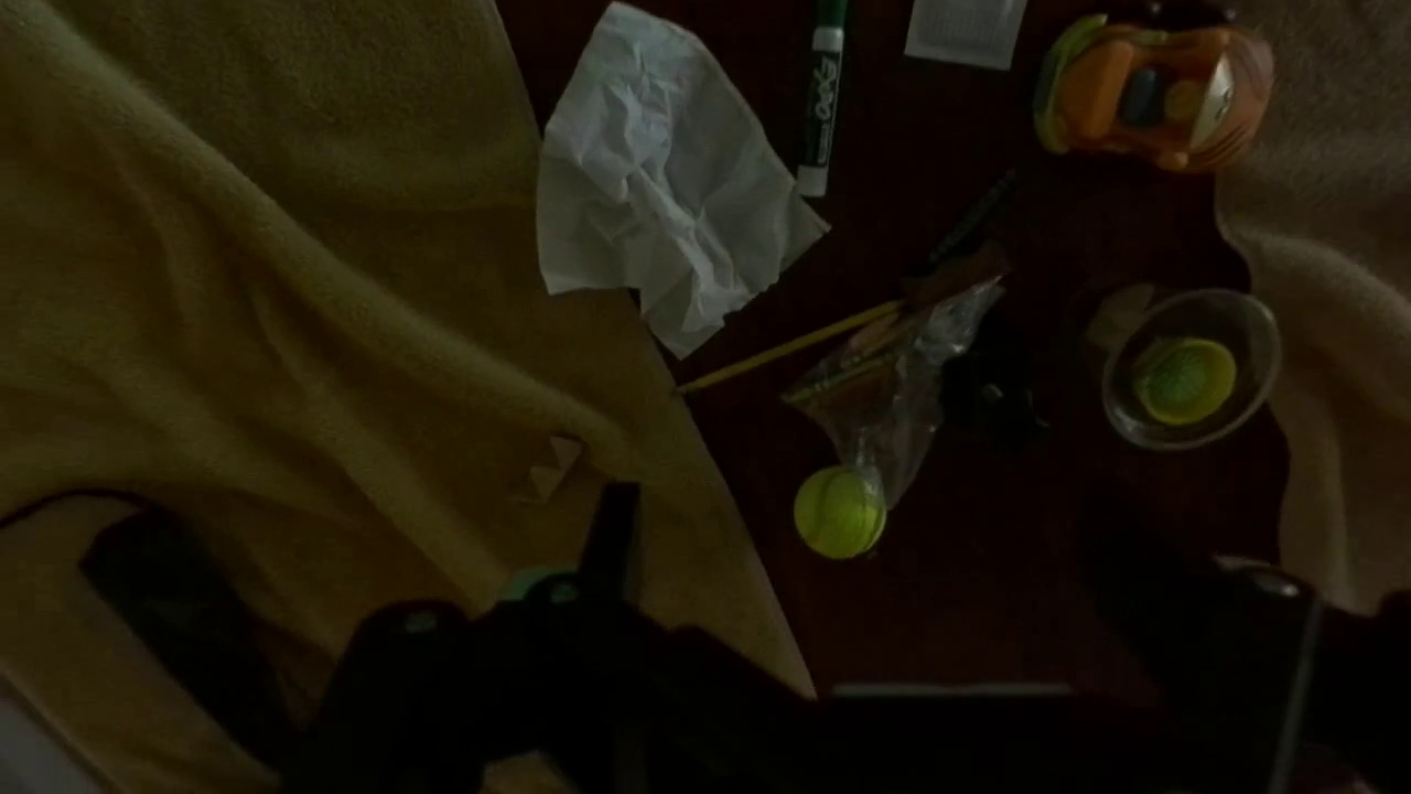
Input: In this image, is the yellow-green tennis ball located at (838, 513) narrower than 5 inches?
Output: Yes.
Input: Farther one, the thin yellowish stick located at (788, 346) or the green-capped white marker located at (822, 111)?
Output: The thin yellowish stick.
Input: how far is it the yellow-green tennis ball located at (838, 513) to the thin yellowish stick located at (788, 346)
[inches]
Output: 4.6 inches.
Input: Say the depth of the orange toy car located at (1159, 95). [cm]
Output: 43.1 centimetres.
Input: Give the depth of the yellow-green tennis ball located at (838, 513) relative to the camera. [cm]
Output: 53.7 centimetres.
